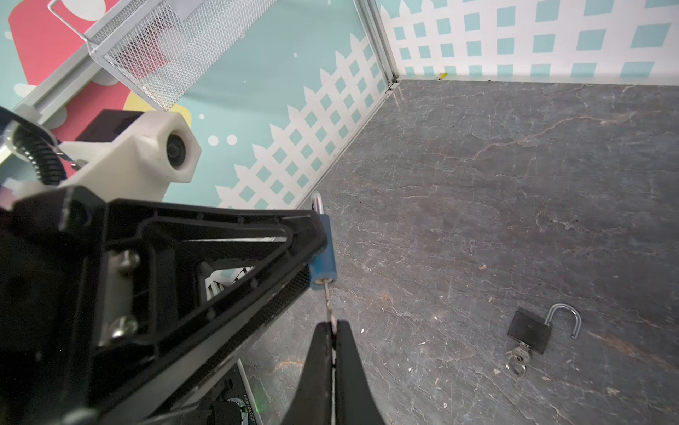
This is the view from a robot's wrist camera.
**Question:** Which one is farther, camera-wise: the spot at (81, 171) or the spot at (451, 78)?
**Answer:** spot at (451, 78)

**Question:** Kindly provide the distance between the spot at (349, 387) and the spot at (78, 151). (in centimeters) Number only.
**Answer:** 15.9

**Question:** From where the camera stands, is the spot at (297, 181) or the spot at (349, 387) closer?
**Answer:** spot at (349, 387)

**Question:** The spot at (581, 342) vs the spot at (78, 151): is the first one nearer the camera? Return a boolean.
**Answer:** False

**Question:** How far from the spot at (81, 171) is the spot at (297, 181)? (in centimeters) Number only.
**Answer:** 55.3

